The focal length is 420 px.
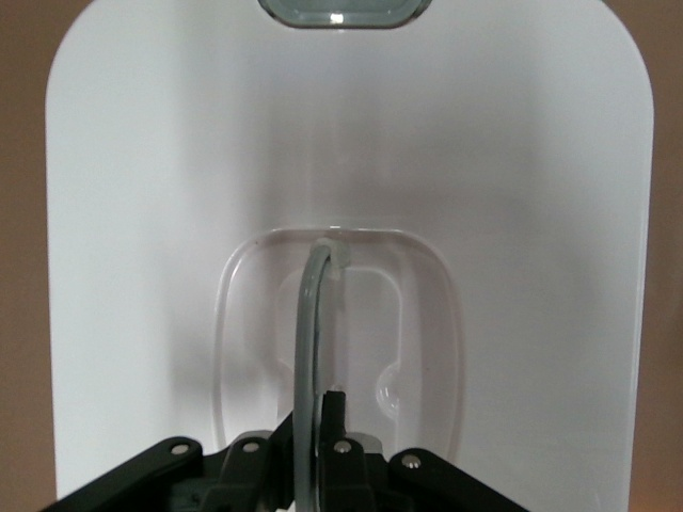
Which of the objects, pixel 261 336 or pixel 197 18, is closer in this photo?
pixel 261 336

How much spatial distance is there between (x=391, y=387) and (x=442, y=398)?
21 mm

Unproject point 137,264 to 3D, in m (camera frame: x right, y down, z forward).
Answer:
(-0.092, 0.001, 0.182)

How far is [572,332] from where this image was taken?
17.6cm

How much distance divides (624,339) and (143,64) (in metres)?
0.28

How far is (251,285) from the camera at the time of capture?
0.571ft

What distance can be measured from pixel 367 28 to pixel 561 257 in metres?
0.17

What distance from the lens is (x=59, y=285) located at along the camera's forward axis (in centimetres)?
19.4

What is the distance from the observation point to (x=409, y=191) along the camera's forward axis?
0.588ft

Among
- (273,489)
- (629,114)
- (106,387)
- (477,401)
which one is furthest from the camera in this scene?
(629,114)

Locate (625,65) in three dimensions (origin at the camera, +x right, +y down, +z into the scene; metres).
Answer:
(0.158, -0.110, 0.230)

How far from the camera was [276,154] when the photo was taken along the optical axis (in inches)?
7.74

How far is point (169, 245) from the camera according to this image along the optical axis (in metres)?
0.18

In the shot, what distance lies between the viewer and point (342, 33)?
235mm

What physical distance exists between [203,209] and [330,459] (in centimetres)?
12.3

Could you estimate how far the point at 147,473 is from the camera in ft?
0.34

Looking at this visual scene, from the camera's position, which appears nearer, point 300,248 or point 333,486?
point 333,486
